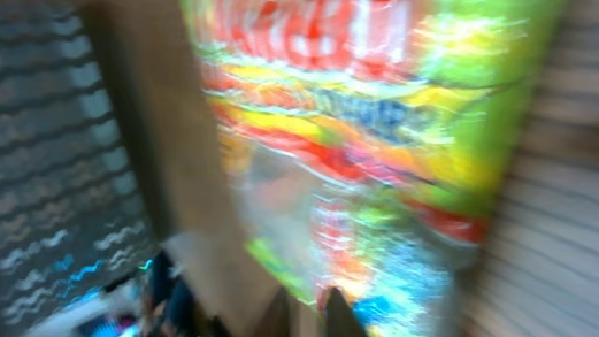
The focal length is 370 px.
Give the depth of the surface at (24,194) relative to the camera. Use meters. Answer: 0.403 m
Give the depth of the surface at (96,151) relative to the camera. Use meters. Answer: 0.436 m
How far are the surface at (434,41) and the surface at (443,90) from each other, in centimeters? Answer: 1.2 cm
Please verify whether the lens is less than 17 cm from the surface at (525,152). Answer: Yes
